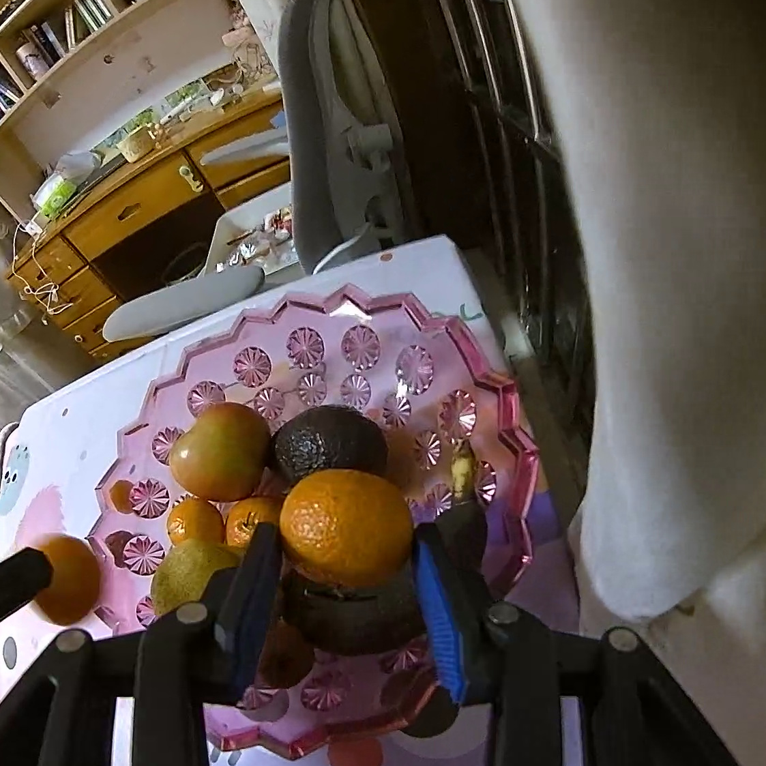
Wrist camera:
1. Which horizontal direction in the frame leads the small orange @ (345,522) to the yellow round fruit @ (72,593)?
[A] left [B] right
A
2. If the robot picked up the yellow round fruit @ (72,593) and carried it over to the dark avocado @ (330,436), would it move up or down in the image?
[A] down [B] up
B
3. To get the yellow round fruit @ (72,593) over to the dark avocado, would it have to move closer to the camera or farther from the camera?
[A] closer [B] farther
B
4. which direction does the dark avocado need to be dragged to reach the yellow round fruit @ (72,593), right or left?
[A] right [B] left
B
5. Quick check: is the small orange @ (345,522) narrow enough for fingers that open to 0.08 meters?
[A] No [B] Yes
B
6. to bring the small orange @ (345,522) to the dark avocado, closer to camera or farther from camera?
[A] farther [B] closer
A
